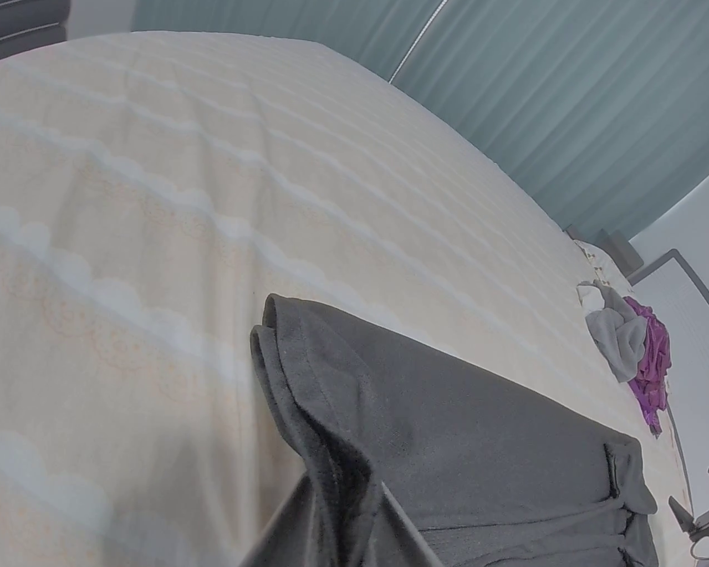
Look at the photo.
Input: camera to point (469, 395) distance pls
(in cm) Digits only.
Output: 16.9
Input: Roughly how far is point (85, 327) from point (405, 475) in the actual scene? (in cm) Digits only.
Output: 15.7
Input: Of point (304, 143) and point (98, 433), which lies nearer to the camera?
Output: point (98, 433)
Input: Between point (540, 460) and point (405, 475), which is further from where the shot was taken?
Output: point (540, 460)
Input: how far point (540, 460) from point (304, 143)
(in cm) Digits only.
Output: 35.1
